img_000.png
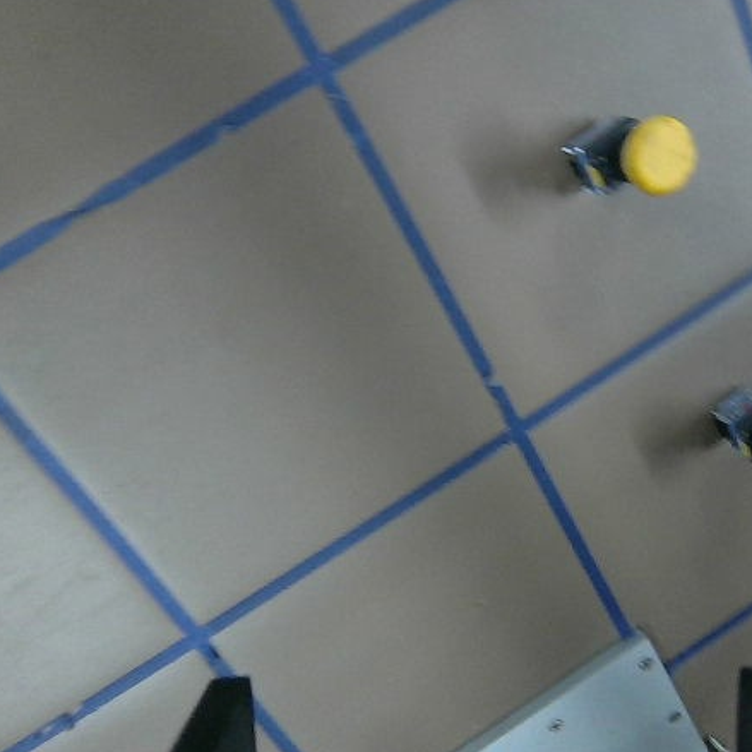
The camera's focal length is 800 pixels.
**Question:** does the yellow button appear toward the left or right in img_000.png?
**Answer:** right

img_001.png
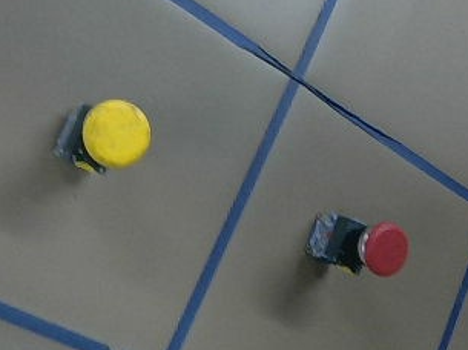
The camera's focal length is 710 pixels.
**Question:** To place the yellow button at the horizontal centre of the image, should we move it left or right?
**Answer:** right

